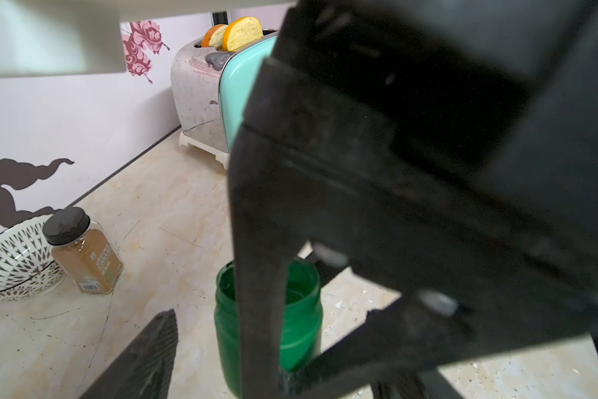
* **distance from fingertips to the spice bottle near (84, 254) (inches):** 12.0
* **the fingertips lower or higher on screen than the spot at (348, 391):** higher
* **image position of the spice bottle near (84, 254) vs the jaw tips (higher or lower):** higher
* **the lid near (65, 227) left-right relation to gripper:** left
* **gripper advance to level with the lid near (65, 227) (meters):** 0.184
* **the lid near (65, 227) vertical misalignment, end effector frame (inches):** down: 4.1
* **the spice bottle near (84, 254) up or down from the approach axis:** down
